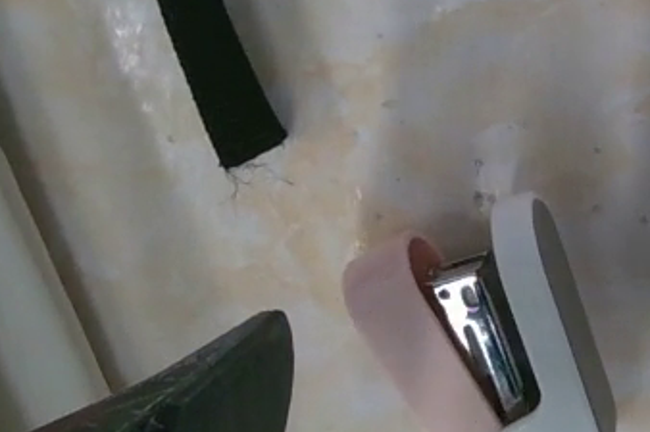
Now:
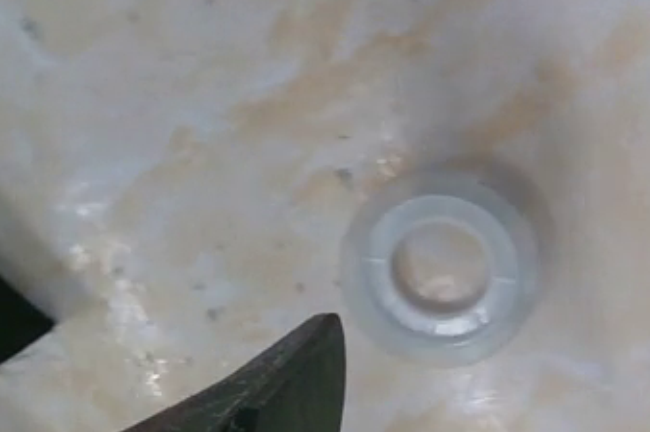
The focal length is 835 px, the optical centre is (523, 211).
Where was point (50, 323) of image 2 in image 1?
[283, 134]
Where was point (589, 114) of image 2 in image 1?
out of view
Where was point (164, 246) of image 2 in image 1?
[459, 98]
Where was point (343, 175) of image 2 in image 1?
out of view
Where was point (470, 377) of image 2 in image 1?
out of view
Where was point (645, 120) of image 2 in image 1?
out of view
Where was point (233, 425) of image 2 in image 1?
on the gripper
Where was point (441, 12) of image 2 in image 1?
out of view
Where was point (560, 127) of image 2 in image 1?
out of view
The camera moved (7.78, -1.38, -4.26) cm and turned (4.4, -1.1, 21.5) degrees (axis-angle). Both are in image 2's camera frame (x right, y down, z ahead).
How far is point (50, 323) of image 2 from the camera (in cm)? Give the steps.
In image 1: (283, 134)
Lens distortion: small
With the camera's turn undone = (283, 134) rotated by (-4.4, 1.1, -21.5) degrees = (300, 287)
Shift in x = 300 − 50 = 250 px
Pixels from centre = 300 − 523 = -223 px
Depth = (focal length × move right − pixels from centre × move ahead) ÷ shift = (835 × 7.78 − (-223) × (-4.26)) ÷ 250 = (6496.3 − 949.98) ÷ 250 = 5546.32 ÷ 250 = 22.2 cm
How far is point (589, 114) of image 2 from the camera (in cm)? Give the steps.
In image 1: out of view, so can't triangulate
Estimated depth ≈ 20.4 cm
